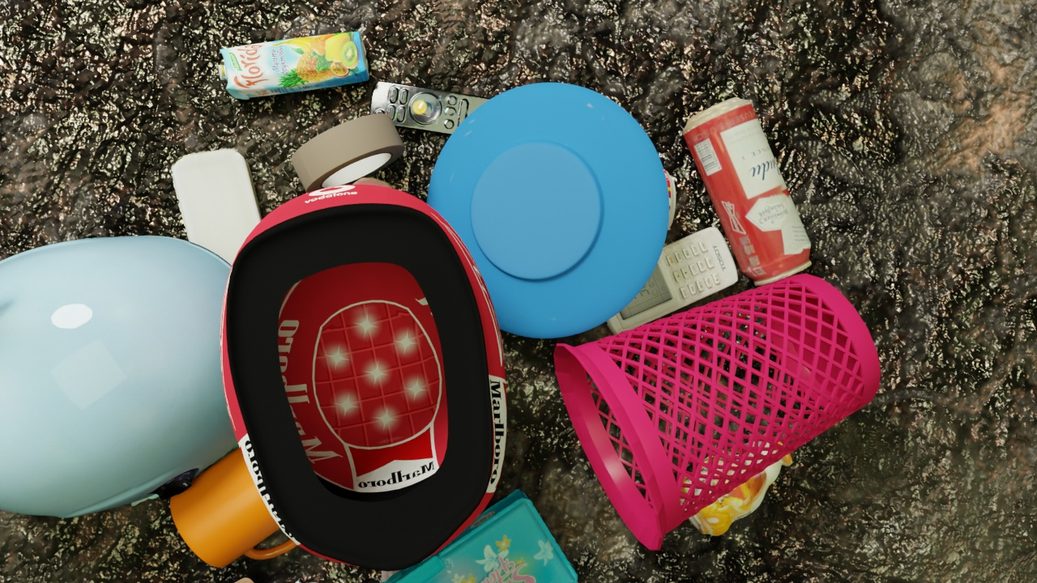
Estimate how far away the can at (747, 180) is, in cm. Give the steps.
Opposite edges: (711, 106), (784, 278)
Real size across the line of sight ~ 17.5 cm
Size in the image = sqrt((784 - 711)**2 + (278 - 106)**2) = 187 px
Focal length ~ 740 px
Distance = focal length * real size / size in the image = 740 * 17.5 / 187 = 69.3 cm
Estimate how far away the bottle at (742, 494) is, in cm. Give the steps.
Opposite edges: (694, 527), (792, 462)
Real size across the line of sight ~ 10.9 cm
Size in the image = sqrt((792 - 694)**2 + (527 - 462)**2) = 118 px
Distance = focal length * real size / size in the image = 740 * 10.9 / 118 = 68.4 cm
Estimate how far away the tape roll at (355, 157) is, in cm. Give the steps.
Opposite edges: (297, 174), (397, 131)
Real size across the line of sight ~ 9.5 cm
Size in the image = sqrt((397 - 297)**2 + (174 - 131)**2) = 109 px
Distance = focal length * real size / size in the image = 740 * 9.5 / 109 = 64.5 cm
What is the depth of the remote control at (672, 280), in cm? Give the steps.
Opposite edges: (606, 322), (735, 264)
Real size across the line of sight ~ 13.4 cm
Size in the image = sqrt((735 - 606)**2 + (322 - 264)**2) = 141 px
Distance = focal length * real size / size in the image = 740 * 13.4 / 141 = 70.3 cm
